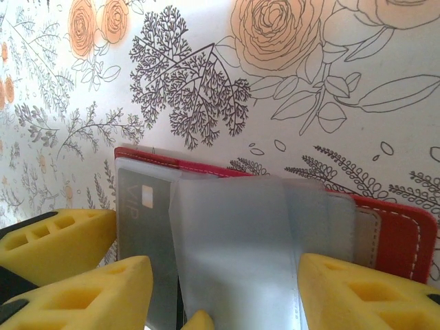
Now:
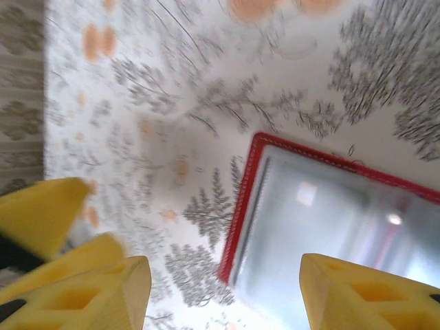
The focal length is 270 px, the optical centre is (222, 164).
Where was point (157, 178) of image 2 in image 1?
[56, 206]
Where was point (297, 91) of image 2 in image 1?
[117, 109]
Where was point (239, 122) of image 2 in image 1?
[92, 142]
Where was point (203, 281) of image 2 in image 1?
hidden
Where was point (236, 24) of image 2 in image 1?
[77, 61]
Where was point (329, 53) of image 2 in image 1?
[128, 75]
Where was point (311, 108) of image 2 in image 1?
[126, 121]
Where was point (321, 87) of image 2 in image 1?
[128, 102]
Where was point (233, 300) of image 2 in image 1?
hidden
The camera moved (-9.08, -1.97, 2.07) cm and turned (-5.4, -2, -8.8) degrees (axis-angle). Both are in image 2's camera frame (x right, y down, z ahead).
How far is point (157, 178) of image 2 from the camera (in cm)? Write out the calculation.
Match in image 1: (56, 206)
Lens distortion: small
With the camera's turn undone = (56, 206) rotated by (5.4, 2, 8.8) degrees = (67, 155)
Disparity in x = 67 − 157 = -90 px
Pixels from centre = 67 − 222 = -155 px
Depth = (focal length × move right − pixels from centre × move ahead) ÷ disparity = (270 × (-9.08) − (-155) × 2.07) ÷ (-90) = (-2451.6 − (-320.85)) ÷ (-90) = -2130.75 ÷ (-90) = 23.7 cm
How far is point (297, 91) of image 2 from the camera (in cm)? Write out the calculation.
Match in image 1: (117, 109)
Lens distortion: small
With the camera's turn undone = (117, 109) rotated by (5.4, 2, 8.8) degrees = (137, 68)
Disparity in x = 137 − 297 = -160 px
Pixels from centre = 137 − 222 = -85 px
Depth = (focal length × move right − pixels from centre × move ahead) ÷ disparity = (270 × (-9.08) − (-85) × 2.07) ÷ (-160) = (-2451.6 − (-175.95)) ÷ (-160) = -2275.65 ÷ (-160) = 14.2 cm
